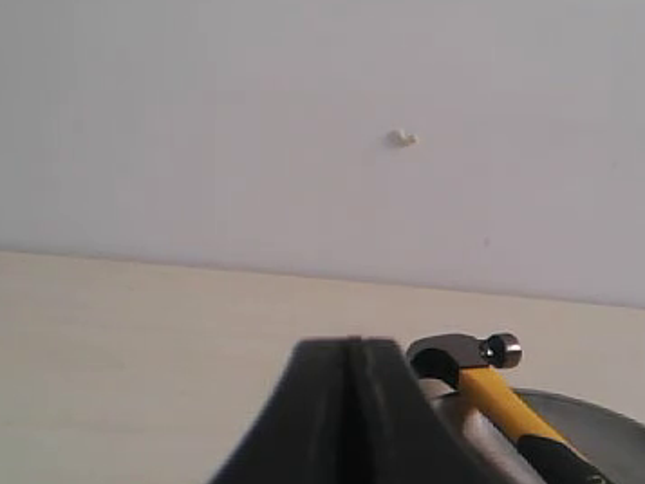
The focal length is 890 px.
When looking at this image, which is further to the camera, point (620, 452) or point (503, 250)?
point (503, 250)

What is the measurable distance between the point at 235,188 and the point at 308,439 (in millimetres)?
595

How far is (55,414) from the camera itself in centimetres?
51.0

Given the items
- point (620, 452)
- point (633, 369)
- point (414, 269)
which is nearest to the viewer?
point (620, 452)

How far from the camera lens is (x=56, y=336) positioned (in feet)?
1.915

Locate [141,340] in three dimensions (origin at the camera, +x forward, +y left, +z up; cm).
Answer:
(59.5, 11.8, -6.4)

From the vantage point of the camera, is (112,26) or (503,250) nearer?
(112,26)

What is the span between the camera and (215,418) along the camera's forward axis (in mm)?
529

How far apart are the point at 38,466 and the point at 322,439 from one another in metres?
0.416

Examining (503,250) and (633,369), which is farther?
(503,250)

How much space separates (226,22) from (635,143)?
13.06 inches

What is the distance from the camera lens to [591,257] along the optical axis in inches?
28.97

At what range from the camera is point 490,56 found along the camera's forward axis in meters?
0.650

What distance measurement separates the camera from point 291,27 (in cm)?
62.6

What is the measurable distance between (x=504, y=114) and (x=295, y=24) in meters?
0.176

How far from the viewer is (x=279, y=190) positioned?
0.682 meters

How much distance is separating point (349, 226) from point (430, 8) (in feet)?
0.598

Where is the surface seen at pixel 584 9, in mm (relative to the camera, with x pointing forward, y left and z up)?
(640, -193, 171)

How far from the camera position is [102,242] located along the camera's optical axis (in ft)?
2.259

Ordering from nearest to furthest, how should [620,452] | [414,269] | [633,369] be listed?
[620,452]
[633,369]
[414,269]

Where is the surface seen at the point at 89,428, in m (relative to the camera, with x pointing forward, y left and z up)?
(0.503, 0.127, -0.101)

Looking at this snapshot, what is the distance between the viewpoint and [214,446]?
0.505m

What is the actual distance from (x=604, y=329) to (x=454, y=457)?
66.2 centimetres
